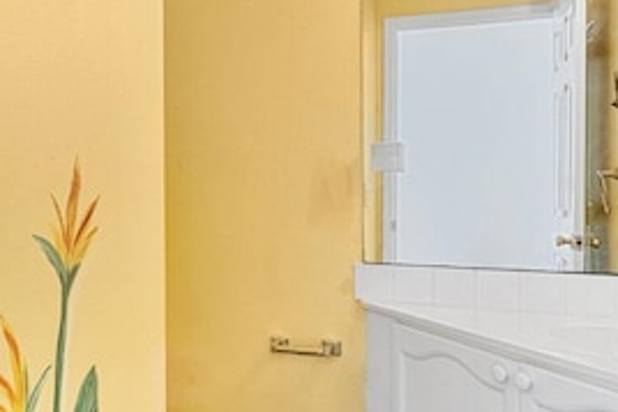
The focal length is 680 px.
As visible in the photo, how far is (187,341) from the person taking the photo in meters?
2.51

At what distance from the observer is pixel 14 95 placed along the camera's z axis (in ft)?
2.60

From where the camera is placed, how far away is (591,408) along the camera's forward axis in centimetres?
164

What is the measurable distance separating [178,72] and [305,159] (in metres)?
0.58

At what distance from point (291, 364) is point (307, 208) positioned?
54 centimetres

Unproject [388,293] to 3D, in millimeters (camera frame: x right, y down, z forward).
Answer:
(229, 277, 2319)

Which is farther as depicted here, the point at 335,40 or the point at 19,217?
the point at 335,40

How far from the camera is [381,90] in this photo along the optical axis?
236 centimetres

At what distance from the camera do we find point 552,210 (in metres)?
2.26

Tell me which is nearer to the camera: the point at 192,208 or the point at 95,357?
the point at 95,357

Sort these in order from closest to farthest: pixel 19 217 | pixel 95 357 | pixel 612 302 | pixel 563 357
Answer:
1. pixel 19 217
2. pixel 95 357
3. pixel 563 357
4. pixel 612 302

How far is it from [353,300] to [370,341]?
139 mm

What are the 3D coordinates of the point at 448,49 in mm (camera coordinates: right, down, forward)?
(420, -507, 2345)

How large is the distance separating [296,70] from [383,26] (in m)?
0.31

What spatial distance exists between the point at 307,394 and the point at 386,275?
19.4 inches

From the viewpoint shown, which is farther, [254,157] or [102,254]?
[254,157]

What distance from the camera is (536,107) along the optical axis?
90.4 inches

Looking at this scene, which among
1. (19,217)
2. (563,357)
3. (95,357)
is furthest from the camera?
(563,357)

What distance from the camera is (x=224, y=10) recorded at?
2.43 meters

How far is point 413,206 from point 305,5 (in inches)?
29.9

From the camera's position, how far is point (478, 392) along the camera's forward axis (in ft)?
6.30

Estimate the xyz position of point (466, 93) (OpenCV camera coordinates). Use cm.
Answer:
(47, -36, 234)

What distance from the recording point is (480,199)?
2.32m
